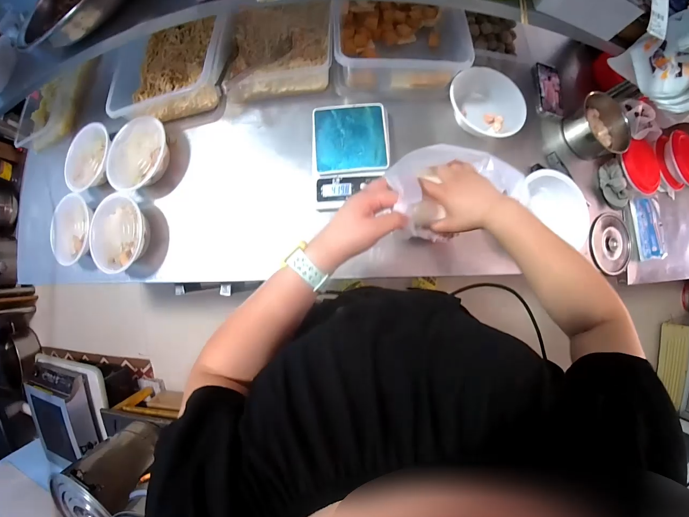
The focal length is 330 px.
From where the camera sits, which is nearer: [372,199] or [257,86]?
[372,199]

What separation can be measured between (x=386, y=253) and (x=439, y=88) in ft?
1.241

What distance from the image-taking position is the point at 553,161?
61.2cm

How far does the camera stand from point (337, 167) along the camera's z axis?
0.601 m

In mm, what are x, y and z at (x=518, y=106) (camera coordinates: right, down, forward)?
(359, -333, 581)

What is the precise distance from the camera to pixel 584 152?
0.648m

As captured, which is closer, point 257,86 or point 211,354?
point 211,354

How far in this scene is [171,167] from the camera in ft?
2.169

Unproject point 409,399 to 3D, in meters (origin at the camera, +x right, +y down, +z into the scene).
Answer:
(0.045, 0.102, 0.222)

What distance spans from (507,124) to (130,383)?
185.9 cm

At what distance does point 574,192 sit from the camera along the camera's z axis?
54.5 centimetres

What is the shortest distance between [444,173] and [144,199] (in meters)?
0.639

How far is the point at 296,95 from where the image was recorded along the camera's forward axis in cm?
62.7

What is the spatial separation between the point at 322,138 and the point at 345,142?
0.145 feet

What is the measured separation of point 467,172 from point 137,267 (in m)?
0.712

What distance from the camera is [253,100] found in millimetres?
631

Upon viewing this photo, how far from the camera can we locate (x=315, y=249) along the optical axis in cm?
39.6

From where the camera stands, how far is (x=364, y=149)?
601 mm

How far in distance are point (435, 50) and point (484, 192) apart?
16.34 inches

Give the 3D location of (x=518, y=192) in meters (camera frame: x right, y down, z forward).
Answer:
(0.256, -0.101, 0.436)
